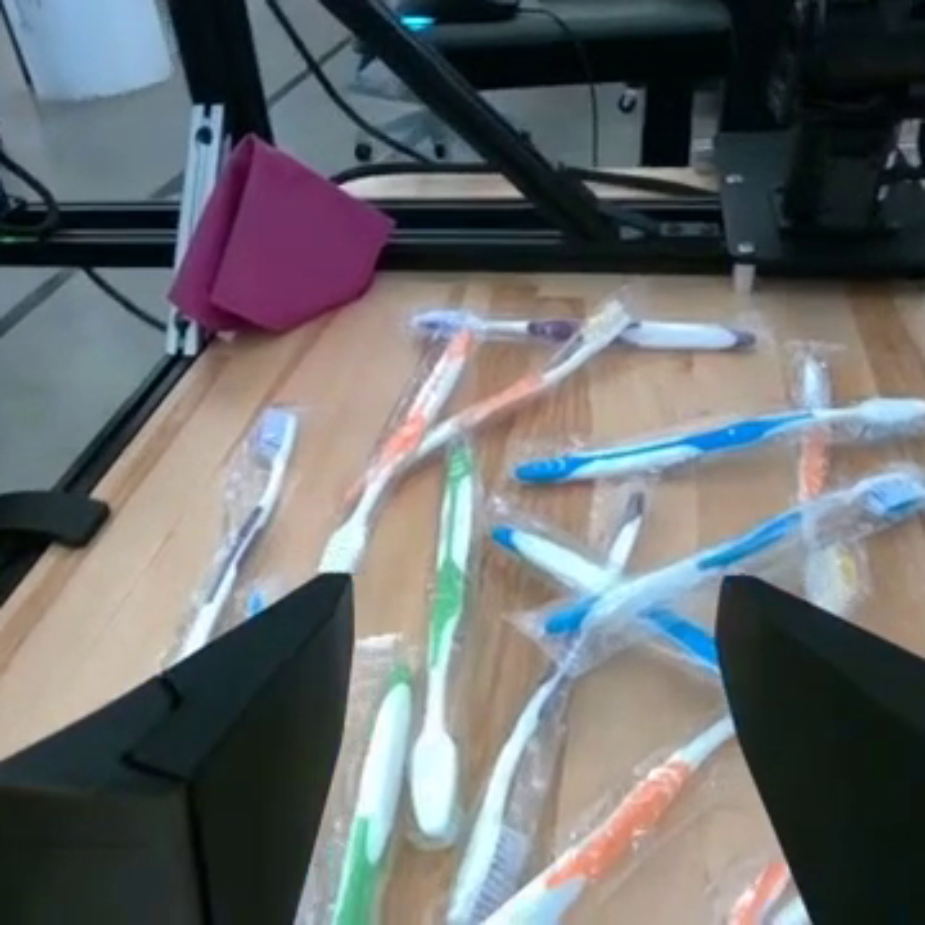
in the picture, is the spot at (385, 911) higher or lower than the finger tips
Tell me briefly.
The spot at (385, 911) is lower in the picture.
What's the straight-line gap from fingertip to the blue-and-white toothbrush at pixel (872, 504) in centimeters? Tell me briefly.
About 26.9 cm straight-line.
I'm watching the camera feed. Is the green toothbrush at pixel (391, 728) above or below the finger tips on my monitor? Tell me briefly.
In the image, the green toothbrush at pixel (391, 728) is below the finger tips.
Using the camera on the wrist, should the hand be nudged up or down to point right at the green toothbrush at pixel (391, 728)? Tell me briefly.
Shift down.
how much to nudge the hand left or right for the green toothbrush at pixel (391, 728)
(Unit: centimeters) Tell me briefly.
About 3.2 cm to the left.
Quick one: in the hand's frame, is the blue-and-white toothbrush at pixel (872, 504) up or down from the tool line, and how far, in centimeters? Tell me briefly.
Go 7.4 cm down.
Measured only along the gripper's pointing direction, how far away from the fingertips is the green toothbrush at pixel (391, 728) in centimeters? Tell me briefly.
I'd say 12.4 cm.
